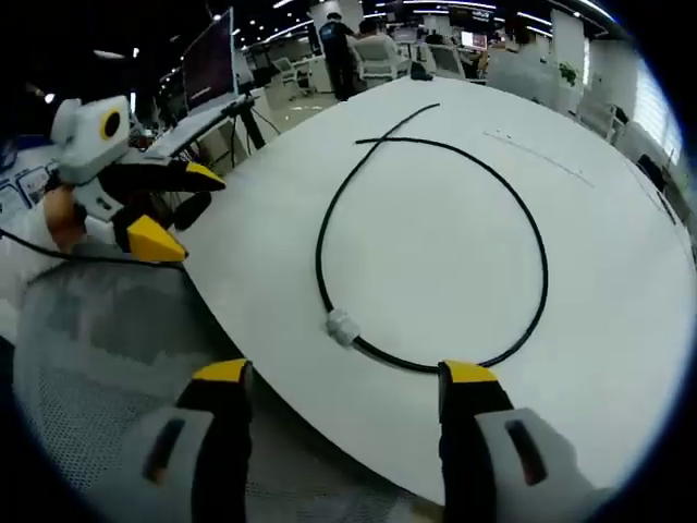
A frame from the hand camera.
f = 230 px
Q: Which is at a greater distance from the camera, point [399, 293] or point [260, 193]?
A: Farther: point [260, 193]
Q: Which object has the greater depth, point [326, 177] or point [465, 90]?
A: Point [465, 90], by depth.
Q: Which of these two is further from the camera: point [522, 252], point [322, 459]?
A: Probably point [522, 252].
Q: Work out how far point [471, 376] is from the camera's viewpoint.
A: About 7.0 centimetres from the camera.
